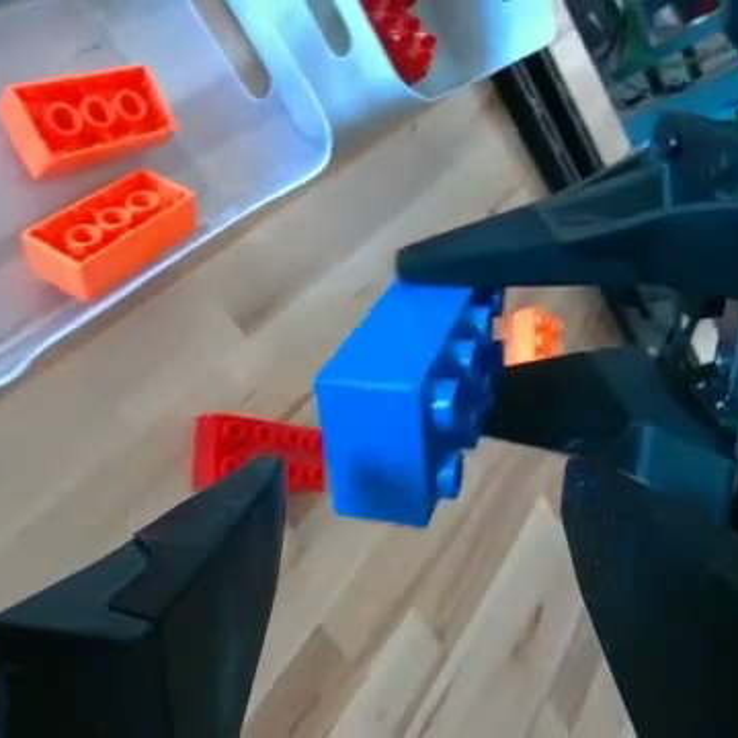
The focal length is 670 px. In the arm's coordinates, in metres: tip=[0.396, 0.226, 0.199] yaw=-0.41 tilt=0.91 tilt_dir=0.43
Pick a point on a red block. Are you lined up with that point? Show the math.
Red block: pixel (232, 437)
Where the gripper would land, going straight down: (57, 535)
Error right in the image ≈ 0.066 m
Error up in the image ≈ 0.045 m
Image right, in the arm's axes = (cos(yaw), sin(yaw)) = (cos(-0.41), sin(-0.41)) = (0.917, -0.399)
Image up, in the arm's axes = (-sin(yaw), cos(yaw)) = (0.399, 0.917)
Move = error right × image right + error up × image up = 0.066 × (0.917, -0.399) + 0.045 × (0.399, 0.917) = (0.078, 0.015) m
Goal = tip + move = (0.396, 0.226) + (0.078, 0.015) = (0.474, 0.241) m
Distance to move = √(0.078² + 0.015²) = 0.079 m
Lined up (within 0.02 m)? 0.079 ≥ 0.02, so no
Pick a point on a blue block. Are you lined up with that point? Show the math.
Blue block: pixel (404, 380)
Where the gripper would land, going straight down: (57, 535)
Error right in the image ≈ 0.008 m
Error up in the image ≈ 0.024 m
Image right, in the arm's axes = (cos(yaw), sin(yaw)) = (cos(-0.41), sin(-0.41)) = (0.917, -0.399)
Image up, in the arm's axes = (-sin(yaw), cos(yaw)) = (0.399, 0.917)
Move = error right × image right + error up × image up = 0.008 × (0.917, -0.399) + 0.024 × (0.399, 0.917) = (0.017, 0.019) m
Goal = tip + move = (0.396, 0.226) + (0.017, 0.019) = (0.413, 0.245) m
Distance to move = √(0.017² + 0.019²) = 0.025 m
Lined up (within 0.02 m)? 0.025 ≥ 0.02, so no
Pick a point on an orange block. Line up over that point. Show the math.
Orange block: pixel (95, 244)
Where the gripper would land, going straight down: (57, 535)
Error right in the image ≈ -0.009 m, ignoring height (the point only appears right of the landing spot because of the viewpoint)
Error up in the image ≈ 0.112 m
Image right, in the arm's axes = (cos(yaw), sin(yaw)) = (cos(-0.41), sin(-0.41)) = (0.917, -0.399)
Image up, in the arm's axes = (-sin(yaw), cos(yaw)) = (0.399, 0.917)
Move = error right × image right + error up × image up = -0.009 × (0.917, -0.399) + 0.112 × (0.399, 0.917) = (0.036, 0.106) m
Goal = tip + move = (0.396, 0.226) + (0.036, 0.106) = (0.432, 0.332) m
Distance to move = √(0.036² + 0.106²) = 0.112 m
Lined up before the move (within 0.02 m)? 0.112 ≥ 0.02, so no
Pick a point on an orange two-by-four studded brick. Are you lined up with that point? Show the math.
Orange two-by-four studded brick: pixel (531, 331)
Where the gripper would land, going straight down: (57, 535)
Error right in the image ≈ 0.301 m
Error up in the image ≈ 0.152 m
Image right, in the arm's axes = (cos(yaw), sin(yaw)) = (cos(-0.41), sin(-0.41)) = (0.917, -0.399)
Image up, in the arm's axes = (-sin(yaw), cos(yaw)) = (0.399, 0.917)
Move = error right × image right + error up × image up = 0.301 × (0.917, -0.399) + 0.152 × (0.399, 0.917) = (0.337, 0.019) m
Goal = tip + move = (0.396, 0.226) + (0.337, 0.019) = (0.733, 0.245) m
Distance to move = √(0.337² + 0.019²) = 0.338 m
Lined up (within 0.02 m)? 0.338 ≥ 0.02, so no
